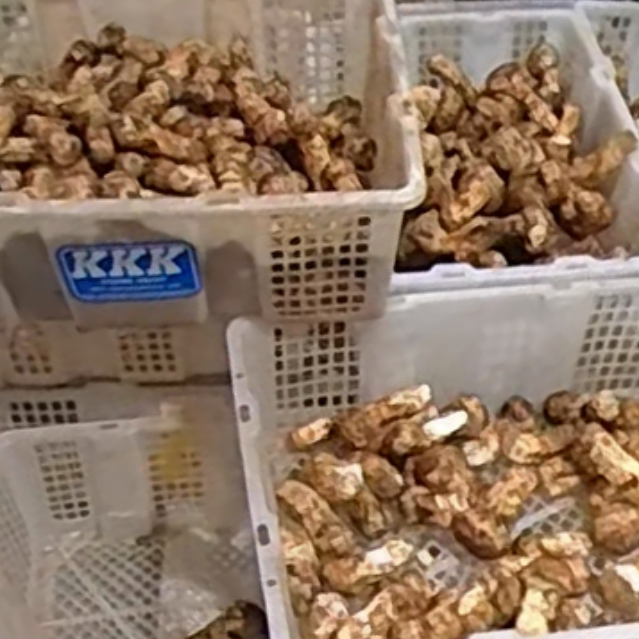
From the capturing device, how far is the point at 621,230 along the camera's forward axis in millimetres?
1189

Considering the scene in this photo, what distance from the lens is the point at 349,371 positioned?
40.61 inches

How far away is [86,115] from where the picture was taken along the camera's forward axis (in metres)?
0.955

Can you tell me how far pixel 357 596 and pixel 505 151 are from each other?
1.707 ft

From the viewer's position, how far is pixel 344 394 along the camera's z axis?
105.9 centimetres

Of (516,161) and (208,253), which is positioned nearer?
(208,253)

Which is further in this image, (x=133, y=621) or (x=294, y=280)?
(x=133, y=621)

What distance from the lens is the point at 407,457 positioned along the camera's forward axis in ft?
3.306

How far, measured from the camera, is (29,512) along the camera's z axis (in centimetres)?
114.0

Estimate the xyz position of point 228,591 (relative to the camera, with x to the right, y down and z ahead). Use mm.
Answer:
(-98, 295, 1131)

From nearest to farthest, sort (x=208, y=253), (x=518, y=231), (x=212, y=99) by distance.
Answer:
(x=208, y=253) < (x=212, y=99) < (x=518, y=231)

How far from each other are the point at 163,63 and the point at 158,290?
259 mm

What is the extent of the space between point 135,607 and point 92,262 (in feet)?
1.413

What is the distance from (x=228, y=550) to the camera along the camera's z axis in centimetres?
116.2

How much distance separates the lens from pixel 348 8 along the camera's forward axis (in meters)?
1.107

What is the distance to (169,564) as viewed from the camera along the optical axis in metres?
1.168

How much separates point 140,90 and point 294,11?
0.214 m

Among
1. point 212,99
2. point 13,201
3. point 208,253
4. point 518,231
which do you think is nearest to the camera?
point 13,201

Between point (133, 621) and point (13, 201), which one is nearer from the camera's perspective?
point (13, 201)

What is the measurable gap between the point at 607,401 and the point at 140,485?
0.500m

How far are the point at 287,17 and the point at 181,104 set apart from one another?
0.194 meters

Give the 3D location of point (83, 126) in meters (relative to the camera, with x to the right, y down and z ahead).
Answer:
(-0.210, -0.172, 0.947)

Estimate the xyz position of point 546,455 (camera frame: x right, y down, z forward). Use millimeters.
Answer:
(223, 134, 1008)
